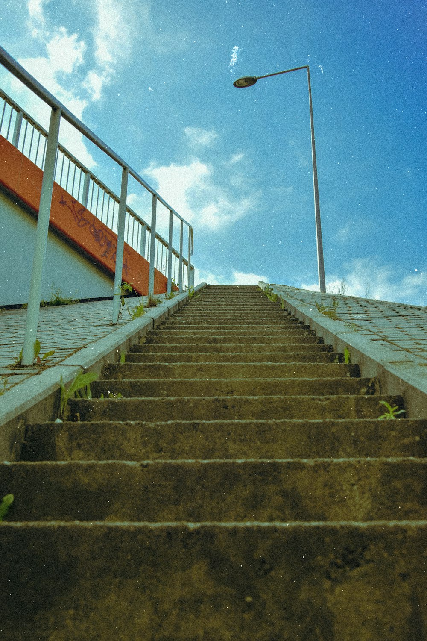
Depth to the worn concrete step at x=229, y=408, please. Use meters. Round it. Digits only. 1.97
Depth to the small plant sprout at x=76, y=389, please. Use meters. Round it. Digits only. 2.05
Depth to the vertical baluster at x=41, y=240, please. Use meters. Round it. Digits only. 2.18
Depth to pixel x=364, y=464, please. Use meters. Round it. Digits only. 1.48
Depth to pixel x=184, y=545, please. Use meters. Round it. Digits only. 1.21
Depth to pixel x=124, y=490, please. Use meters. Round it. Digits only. 1.46
